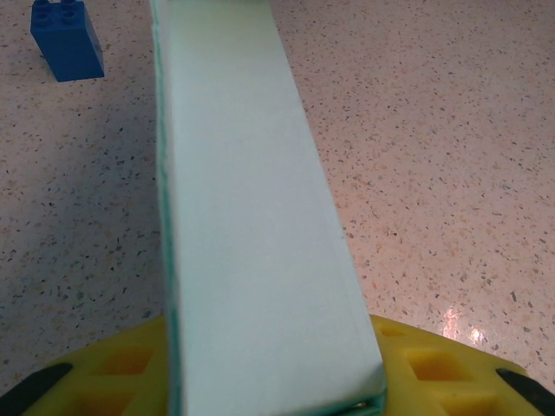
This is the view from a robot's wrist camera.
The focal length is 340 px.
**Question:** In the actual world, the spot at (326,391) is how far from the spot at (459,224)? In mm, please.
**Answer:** I'd say 182mm.

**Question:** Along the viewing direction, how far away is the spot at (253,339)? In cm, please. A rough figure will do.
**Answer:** Depth: 6cm.

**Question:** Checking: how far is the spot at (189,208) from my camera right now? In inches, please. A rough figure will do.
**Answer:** Estimated at 3in.

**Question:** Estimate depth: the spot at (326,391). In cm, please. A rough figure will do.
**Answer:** Looks like 6cm.

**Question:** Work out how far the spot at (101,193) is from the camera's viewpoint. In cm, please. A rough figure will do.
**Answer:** The depth is 20cm.

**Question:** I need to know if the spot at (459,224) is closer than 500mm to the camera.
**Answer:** Yes

